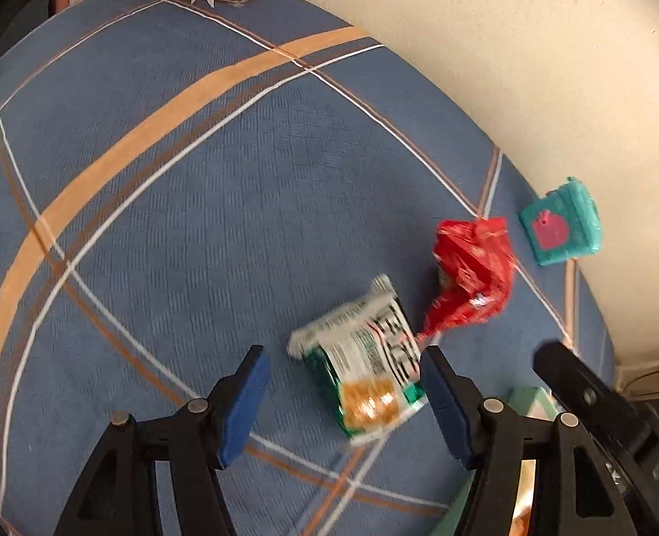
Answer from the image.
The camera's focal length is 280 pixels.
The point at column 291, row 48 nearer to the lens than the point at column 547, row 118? Yes
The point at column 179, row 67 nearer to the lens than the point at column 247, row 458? No
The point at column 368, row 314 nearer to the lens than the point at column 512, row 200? Yes
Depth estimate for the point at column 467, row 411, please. 0.068 meters
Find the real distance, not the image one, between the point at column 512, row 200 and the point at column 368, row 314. 0.249 meters
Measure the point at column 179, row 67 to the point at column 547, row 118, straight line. 0.411 meters
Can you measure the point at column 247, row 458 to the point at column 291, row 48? 0.309 meters
